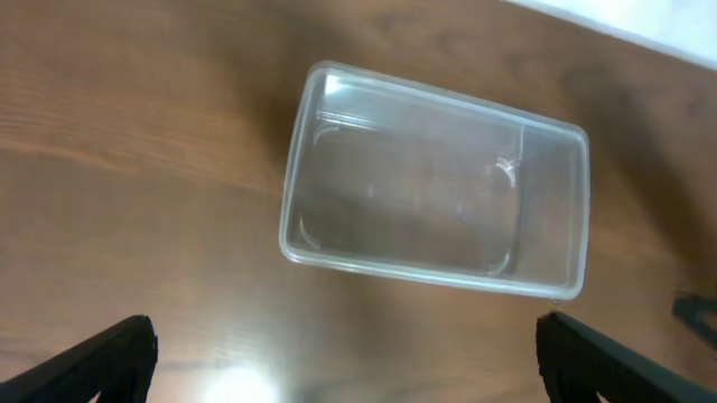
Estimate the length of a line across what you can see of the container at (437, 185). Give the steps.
Actual size: about 19.4 cm
Opposite edges: (425, 281), (456, 93)
Apparent size = sqrt((456 - 425)^2 + (281 - 93)^2) = 191 px
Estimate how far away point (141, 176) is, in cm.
38.3
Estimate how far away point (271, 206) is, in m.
0.411
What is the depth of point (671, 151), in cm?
56.8
